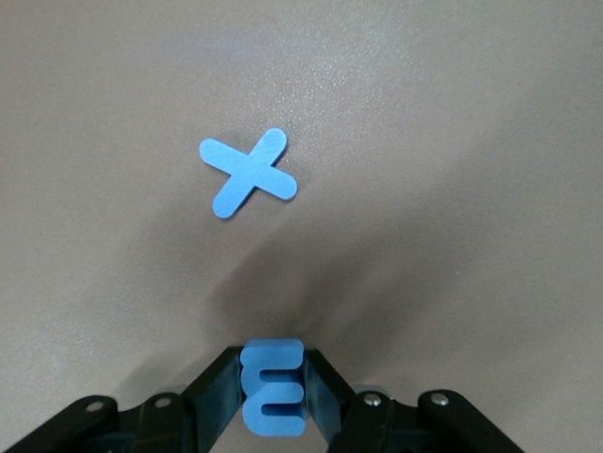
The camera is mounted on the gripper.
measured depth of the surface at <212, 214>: 0.144 m
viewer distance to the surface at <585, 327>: 0.146 m
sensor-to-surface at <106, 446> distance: 0.098 m
